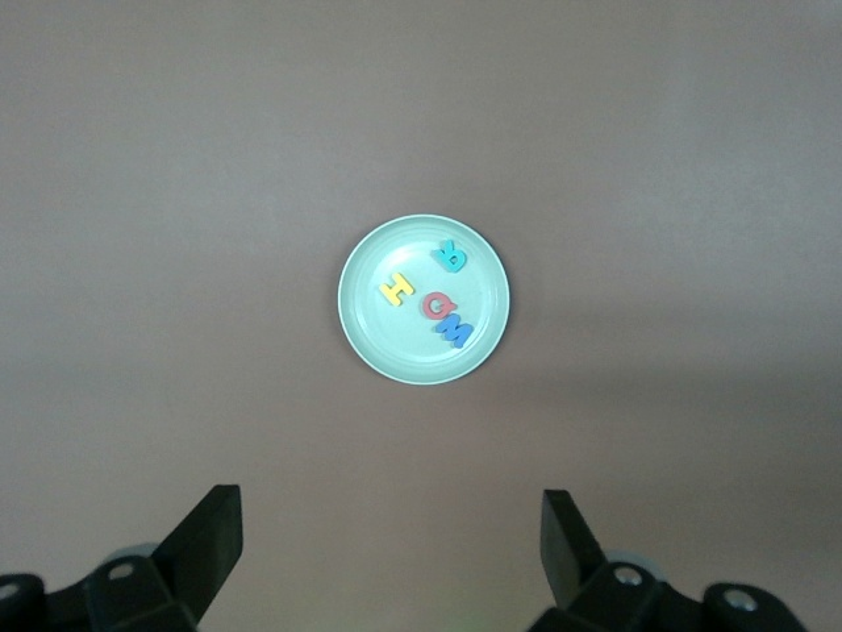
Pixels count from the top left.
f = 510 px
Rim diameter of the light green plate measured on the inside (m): 0.187
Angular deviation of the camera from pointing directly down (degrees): 8
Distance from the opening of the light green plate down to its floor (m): 0.020
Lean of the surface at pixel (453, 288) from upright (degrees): 89
